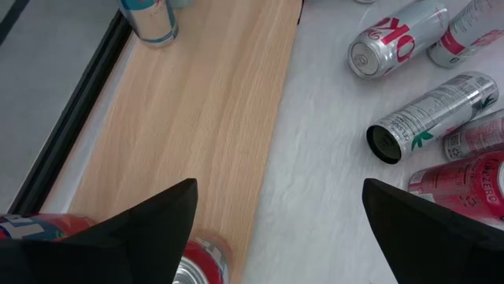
[request] How far ahead, along the approach direction, is the red can @ <197, 264> from the gripper fingers?
[reply] 1.5 cm or so.
[request] How far must the end effector travel sideways and vertically to aim directly at the red can @ <197, 264>?
[reply] 4.2 cm to the left and 5.7 cm down, roughly.
